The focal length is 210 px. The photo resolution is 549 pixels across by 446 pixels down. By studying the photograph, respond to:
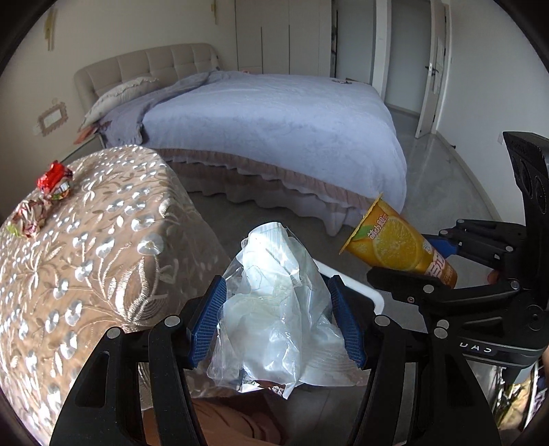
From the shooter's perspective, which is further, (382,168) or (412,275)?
(382,168)

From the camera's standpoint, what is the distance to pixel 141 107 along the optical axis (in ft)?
2.917

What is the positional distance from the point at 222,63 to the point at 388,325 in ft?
11.009

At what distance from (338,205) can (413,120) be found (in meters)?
3.243

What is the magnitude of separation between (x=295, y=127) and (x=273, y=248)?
65.7 cm

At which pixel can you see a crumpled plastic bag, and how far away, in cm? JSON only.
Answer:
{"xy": [278, 309], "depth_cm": 8.7}

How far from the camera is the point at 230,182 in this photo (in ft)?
3.120

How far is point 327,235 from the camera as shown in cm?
87.4

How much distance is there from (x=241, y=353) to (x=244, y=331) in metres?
0.010

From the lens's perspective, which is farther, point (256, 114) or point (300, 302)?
point (256, 114)

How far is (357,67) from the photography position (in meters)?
2.722

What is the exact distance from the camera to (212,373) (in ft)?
0.243

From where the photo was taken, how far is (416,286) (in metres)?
0.104

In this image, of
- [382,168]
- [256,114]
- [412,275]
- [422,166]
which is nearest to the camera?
[412,275]

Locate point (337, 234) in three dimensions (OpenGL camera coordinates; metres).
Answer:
(0.262, -0.019, -0.874)

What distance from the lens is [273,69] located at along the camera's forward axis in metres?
2.561

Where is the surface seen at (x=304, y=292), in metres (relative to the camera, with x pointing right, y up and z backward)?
(0.012, -0.028, -0.089)

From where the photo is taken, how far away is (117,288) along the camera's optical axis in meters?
0.117
